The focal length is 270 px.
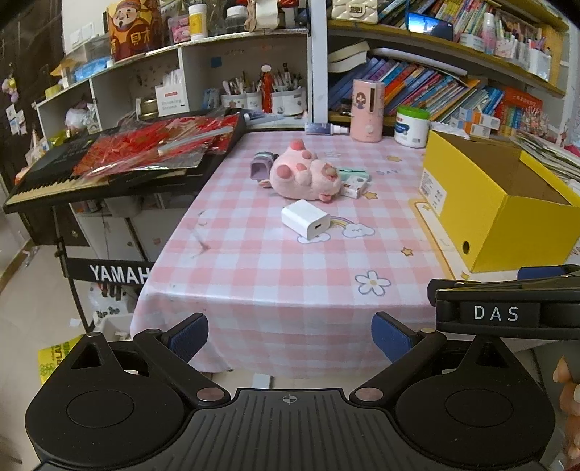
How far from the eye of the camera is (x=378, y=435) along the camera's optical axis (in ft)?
0.147

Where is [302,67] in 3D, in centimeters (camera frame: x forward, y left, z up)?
(81.8, -4.1, 65.8)

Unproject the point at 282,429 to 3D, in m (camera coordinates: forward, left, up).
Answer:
(0.049, 0.002, -0.038)

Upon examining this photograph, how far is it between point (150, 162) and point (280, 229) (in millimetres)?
316

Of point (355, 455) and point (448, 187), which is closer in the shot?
point (355, 455)

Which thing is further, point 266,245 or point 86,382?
point 266,245

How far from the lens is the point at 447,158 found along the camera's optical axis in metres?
0.344

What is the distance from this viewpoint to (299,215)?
355mm

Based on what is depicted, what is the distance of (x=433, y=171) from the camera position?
39.6 centimetres

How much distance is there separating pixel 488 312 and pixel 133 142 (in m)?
0.774

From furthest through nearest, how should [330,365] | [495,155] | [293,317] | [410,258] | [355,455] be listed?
[495,155] > [330,365] > [410,258] > [293,317] > [355,455]

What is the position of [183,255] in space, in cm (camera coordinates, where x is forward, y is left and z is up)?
(34.1, 14.4, -0.7)

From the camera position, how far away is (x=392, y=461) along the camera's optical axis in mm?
37

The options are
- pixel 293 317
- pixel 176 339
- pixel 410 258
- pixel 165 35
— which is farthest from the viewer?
pixel 165 35

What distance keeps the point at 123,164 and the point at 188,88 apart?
17.16 inches

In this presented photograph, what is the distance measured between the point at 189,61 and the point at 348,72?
20.41 inches

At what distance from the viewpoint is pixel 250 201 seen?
17.21 inches

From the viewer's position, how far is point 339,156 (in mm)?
581

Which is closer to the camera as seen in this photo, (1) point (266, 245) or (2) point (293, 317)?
(2) point (293, 317)

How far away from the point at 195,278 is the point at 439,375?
0.962 feet

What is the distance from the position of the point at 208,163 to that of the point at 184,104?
0.409 meters

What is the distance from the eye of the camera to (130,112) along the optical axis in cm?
90.7

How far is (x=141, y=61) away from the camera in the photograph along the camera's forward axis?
0.770m
